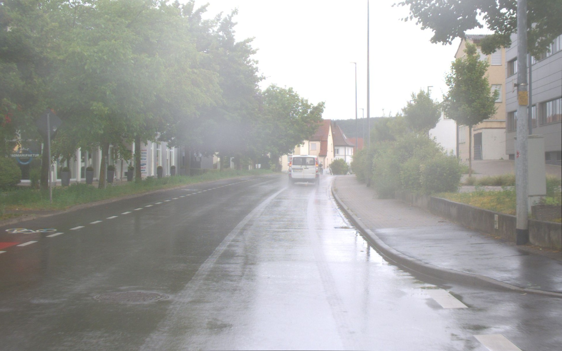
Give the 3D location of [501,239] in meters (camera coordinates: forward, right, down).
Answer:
(16.99, 3.77, 1.14)

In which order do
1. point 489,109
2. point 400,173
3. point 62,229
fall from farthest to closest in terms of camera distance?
point 489,109
point 400,173
point 62,229

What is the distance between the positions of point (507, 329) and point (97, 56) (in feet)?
67.6

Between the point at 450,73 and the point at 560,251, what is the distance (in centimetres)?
2499

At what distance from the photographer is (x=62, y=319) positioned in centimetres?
945

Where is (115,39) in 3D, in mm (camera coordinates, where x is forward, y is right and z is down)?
(33352, -5450, -4376)

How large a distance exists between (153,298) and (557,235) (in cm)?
630

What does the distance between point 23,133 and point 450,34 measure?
66.6 feet

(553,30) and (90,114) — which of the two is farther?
(90,114)

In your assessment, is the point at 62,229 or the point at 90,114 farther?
the point at 90,114

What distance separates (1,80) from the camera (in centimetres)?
1939

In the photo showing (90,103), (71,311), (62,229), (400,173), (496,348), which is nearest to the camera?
(496,348)

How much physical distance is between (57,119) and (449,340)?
2140cm

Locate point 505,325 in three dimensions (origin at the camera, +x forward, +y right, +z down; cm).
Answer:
(942, 212, 144)

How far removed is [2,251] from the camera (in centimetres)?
1605

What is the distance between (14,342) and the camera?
827cm

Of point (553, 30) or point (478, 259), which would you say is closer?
point (478, 259)

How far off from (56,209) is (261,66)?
39.1m

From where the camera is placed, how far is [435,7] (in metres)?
18.6

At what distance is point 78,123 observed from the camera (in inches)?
1322

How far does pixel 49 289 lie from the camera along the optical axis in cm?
1136

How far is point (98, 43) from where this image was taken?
95.5ft

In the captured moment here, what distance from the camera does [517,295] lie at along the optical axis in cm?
1135
